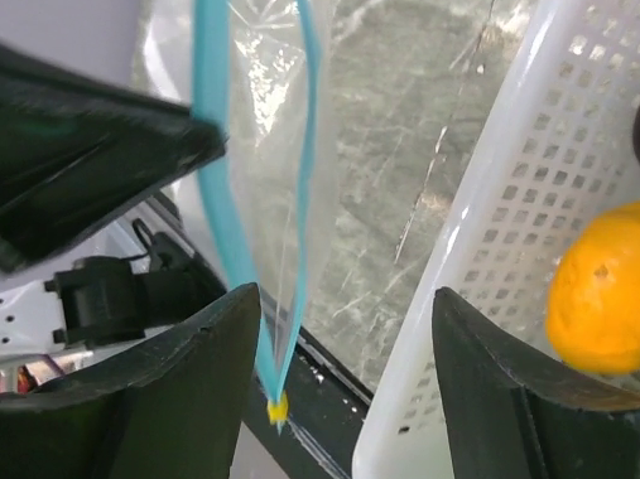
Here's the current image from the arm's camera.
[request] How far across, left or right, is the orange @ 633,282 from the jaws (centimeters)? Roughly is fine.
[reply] Something like 11 cm to the right.
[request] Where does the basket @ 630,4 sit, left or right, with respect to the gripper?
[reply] Right, I think.
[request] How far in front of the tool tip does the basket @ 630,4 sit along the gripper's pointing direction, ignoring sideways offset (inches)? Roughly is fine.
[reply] Around 4 in to go.
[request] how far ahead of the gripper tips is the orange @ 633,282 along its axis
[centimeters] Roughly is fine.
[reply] 3 cm along the approach axis.
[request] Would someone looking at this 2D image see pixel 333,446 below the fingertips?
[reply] Yes.
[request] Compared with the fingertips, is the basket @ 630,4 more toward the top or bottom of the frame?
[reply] The basket @ 630,4 is nearer the top of the frame than the fingertips.
